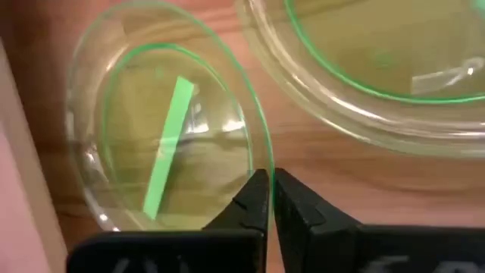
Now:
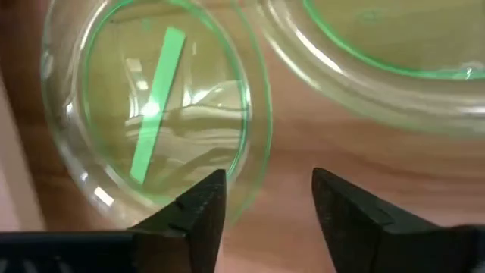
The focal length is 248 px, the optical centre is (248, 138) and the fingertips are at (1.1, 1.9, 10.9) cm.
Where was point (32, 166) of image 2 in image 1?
[54, 198]
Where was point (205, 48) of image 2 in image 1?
[210, 89]
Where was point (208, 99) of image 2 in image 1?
[214, 134]
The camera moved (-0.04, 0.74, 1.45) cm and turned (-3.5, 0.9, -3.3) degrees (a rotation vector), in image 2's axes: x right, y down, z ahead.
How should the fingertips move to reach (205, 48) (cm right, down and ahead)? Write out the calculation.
Same point in image 1: (210, 89)
Lens distortion: small
Corrected for the turn = (210, 89) rotated by (3.5, -0.9, 3.3) degrees = (209, 71)
Disparity in y = 71 − 48 = 23 px
Pixels from centre = 71 − 138 = -67 px
Depth = (focal length × move down − pixels from centre × move ahead) / disparity = (248 × 0.74 − (-67) × 1.45) / 23 = (183.52 − (-97.15)) / 23 = 280.67 / 23 = 12.2 cm
Right of the camera = (x − centre x) × depth / focal length = (205 − 248) × 12.2 / 248 = -2.1 cm
Down from the camera = (y − centre y) × depth / focal length = (48 − 138) × 12.2 / 248 = -4.4 cm
From the fingertips = (right, down, depth) − fingertips = (-2.1, -4.4, 12.2) − (1.1, 1.9, 10.9) = (-3.2, -6.3, 1.3) cm
Between the fingers? no
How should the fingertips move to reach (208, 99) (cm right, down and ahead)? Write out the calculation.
Same point in image 1: (214, 134)
Lens distortion: small
Corrected for the turn = (214, 134) rotated by (3.5, -0.9, 3.3) degrees = (211, 117)
Disparity in y = 117 − 99 = 18 px
Pixels from centre = 117 − 138 = -21 px
Depth = (focal length × move down − pixels from centre × move ahead) / disparity = (248 × 0.74 − (-21) × 1.45) / 18 = (183.52 − (-30.45)) / 18 = 213.97 / 18 = 11.9 cm
Right of the camera = (x − centre x) × depth / focal length = (208 − 248) × 11.9 / 248 = -1.9 cm
Down from the camera = (y − centre y) × depth / focal length = (99 − 138) × 11.9 / 248 = -1.9 cm
From the fingertips = (right, down, depth) − fingertips = (-1.9, -1.9, 11.9) − (1.1, 1.9, 10.9) = (-3.0, -3.8, 1.0) cm
Between the fingers? no
